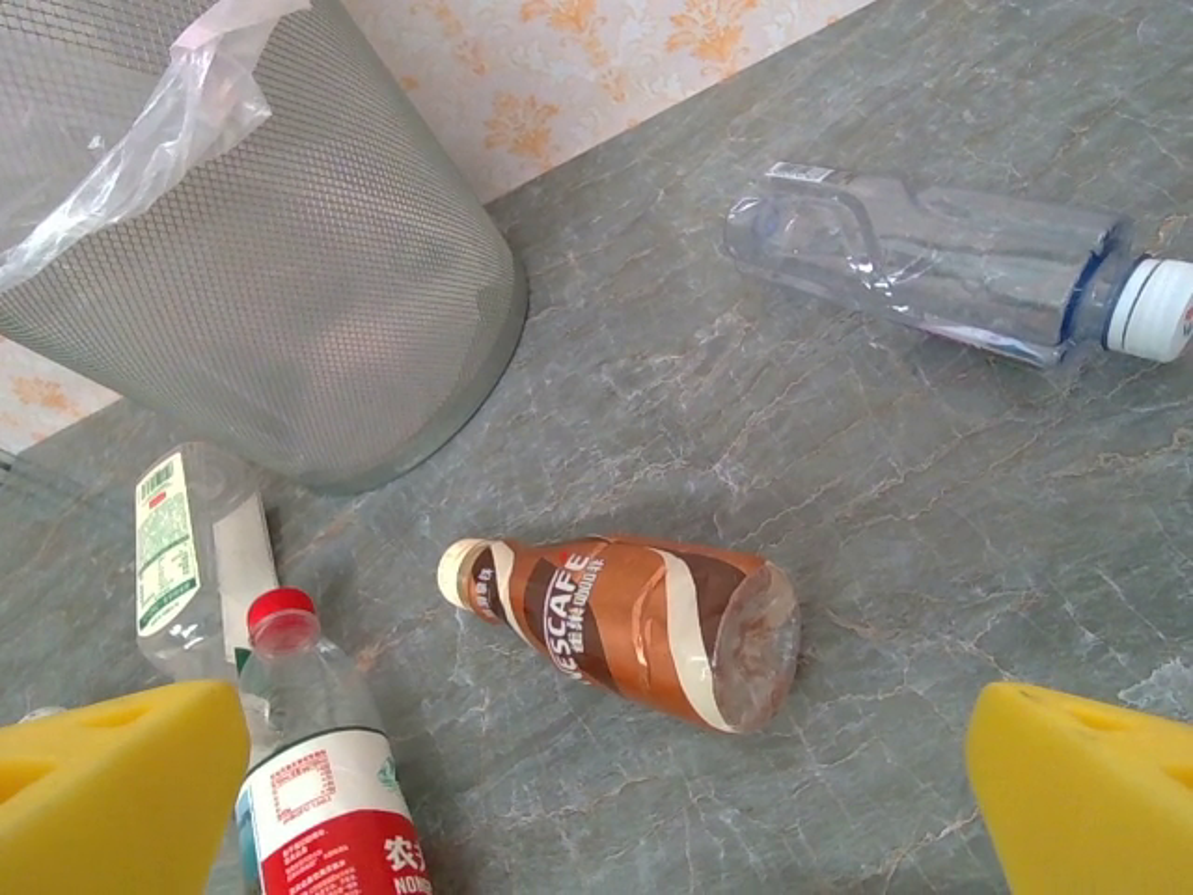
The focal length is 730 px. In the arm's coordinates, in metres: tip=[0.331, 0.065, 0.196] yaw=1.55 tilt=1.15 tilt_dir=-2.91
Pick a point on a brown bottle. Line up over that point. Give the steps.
Brown bottle: pixel (625, 631)
Where the gripper would land: (897, 860)
Error right in the image ≈ -0.060 m
Error up in the image ≈ 0.065 m
Image right, in the arm's axes = (cos(yaw), sin(yaw)) = (cos(1.55), sin(1.55)) = (0.021, 1.000)
Image up, in the arm's axes = (-sin(yaw), cos(yaw)) = (-1.000, 0.021)
Move = error right × image right + error up × image up = -0.060 × (0.021, 1.000) + 0.065 × (-1.000, 0.021) = (-0.066, -0.059) m
Target = tip + move = (0.331, 0.065) + (-0.066, -0.059) = (0.265, 0.006) m
Length of the move = √((-0.066)² + (-0.059)²) = 0.089 m
Lined up already (within 0.02 m)? 0.089 ≥ 0.02, so no
